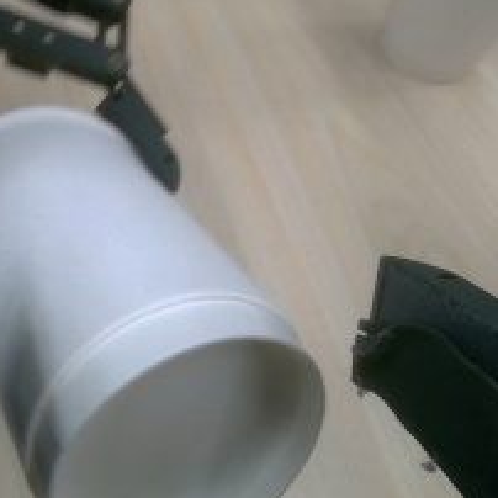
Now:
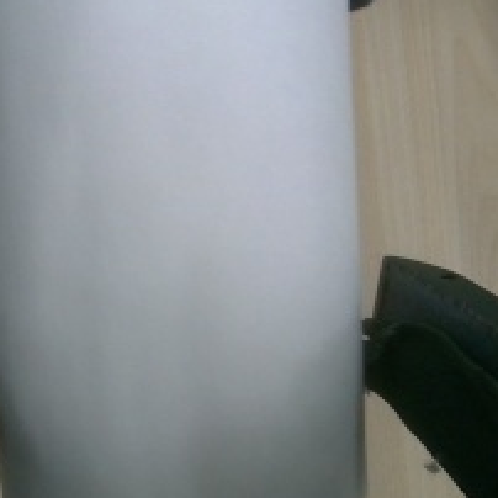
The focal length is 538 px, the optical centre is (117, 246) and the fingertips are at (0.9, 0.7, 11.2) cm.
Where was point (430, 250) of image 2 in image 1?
[351, 281]
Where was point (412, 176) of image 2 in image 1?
[323, 236]
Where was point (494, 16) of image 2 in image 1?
[354, 97]
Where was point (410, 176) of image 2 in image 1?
[321, 237]
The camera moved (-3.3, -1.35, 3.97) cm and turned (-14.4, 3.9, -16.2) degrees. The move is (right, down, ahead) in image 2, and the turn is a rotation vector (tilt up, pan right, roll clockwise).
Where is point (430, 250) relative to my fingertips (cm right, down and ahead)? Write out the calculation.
Match in image 1: (351, 281)
Lens distortion: small
Corrected for the turn = (351, 281) rotated by (14.4, -3.9, 16.2) degrees = (309, 205)
Parallax in x = 309 - 430 = -121 px
Pixels from centre = 309 - 117 = 192 px
Depth = (focal length · move right - pixels from centre · move ahead) / parallax = (538 · (-3.3) - 192 · 3.97) / (-121) = (-1775.4 - 762.24) / (-121) = -2537.64 / (-121) = 21.0 cm
Right of the camera = (x - centre x) · depth / focal length = (430 - 117) · 21.0 / 538 = 12.2 cm
Down from the camera = (y - centre y) · depth / focal length = (250 - 246) · 21.0 / 538 = 0.2 cm
From the fingertips = (right, down, depth) - fingertips = (12.2, 0.2, 21.0) - (0.9, 0.7, 11.2) = (11.3, -0.5, 9.8) cm
Between the fingers? no
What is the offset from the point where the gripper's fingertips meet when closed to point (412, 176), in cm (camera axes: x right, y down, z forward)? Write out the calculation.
Match in image 1: (323, 236)
Lens distortion: small
Corrected for the turn = (323, 236) rotated by (14.4, -3.9, 16.2) degrees = (300, 155)
Parallax in x = 300 - 412 = -112 px
Pixels from centre = 300 - 117 = 183 px
Depth = (focal length · move right - pixels from centre · move ahead) / parallax = (538 · (-3.3) - 183 · 3.97) / (-112) = (-1775.4 - 726.51) / (-112) = -2501.91 / (-112) = 22.3 cm
Right of the camera = (x - centre x) · depth / focal length = (412 - 117) · 22.3 / 538 = 12.2 cm
Down from the camera = (y - centre y) · depth / focal length = (176 - 246) · 22.3 / 538 = -2.9 cm
From the fingertips = (right, down, depth) - fingertips = (12.2, -2.9, 22.3) - (0.9, 0.7, 11.2) = (11.3, -3.6, 11.1) cm
Between the fingers? no
